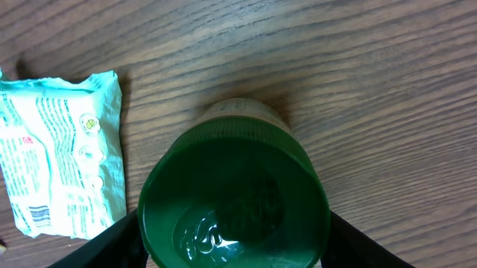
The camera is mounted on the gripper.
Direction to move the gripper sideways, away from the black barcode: right.
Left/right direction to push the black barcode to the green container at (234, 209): right.
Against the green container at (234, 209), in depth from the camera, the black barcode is farther.
